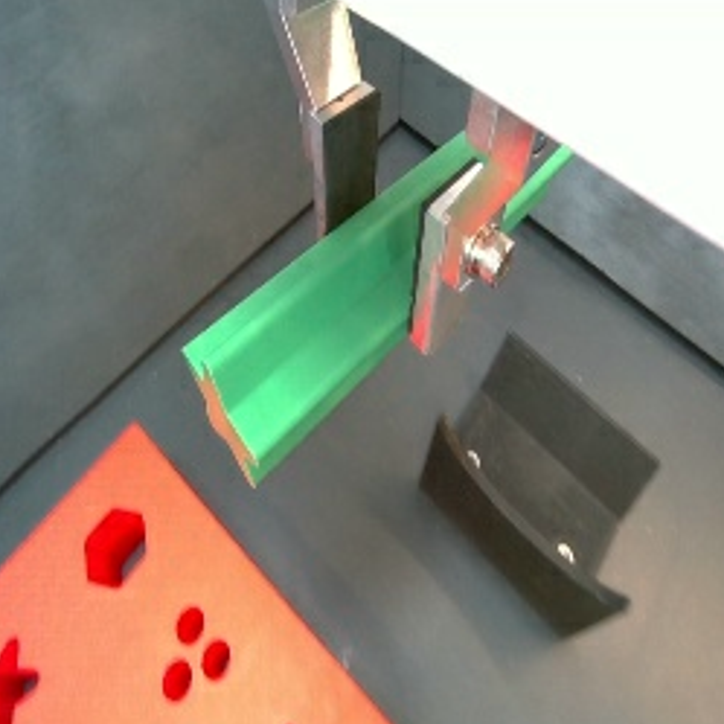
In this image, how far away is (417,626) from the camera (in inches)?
11.36

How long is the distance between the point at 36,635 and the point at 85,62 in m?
0.282

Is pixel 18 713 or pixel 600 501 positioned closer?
pixel 18 713

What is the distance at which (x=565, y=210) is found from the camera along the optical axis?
415 mm

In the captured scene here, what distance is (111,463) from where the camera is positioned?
0.895 ft

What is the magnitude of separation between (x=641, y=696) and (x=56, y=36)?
50.0 cm

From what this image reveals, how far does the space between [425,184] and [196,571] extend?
19.9cm

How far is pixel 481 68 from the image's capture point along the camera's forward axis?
0.252ft

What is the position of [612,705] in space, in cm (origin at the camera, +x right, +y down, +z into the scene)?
(15.2, 15.7, 27.4)

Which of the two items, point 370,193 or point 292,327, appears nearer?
point 292,327

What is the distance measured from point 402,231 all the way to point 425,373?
22.9 centimetres

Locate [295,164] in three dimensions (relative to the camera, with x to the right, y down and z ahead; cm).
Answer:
(-6.1, -13.6, 41.7)

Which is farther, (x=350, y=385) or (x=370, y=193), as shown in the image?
(x=370, y=193)

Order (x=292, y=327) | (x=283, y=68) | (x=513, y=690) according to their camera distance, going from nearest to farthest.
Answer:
(x=292, y=327)
(x=513, y=690)
(x=283, y=68)

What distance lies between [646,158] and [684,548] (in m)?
0.334

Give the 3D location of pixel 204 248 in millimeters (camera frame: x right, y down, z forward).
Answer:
(-130, -70, 376)

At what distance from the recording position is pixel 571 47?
0.067 meters

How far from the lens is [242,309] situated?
4.75 inches

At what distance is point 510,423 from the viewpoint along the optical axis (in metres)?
0.343

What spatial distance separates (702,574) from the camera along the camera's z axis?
0.308 meters

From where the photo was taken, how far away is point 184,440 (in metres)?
0.334

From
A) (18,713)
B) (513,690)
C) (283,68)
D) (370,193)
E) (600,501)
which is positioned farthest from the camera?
(283,68)
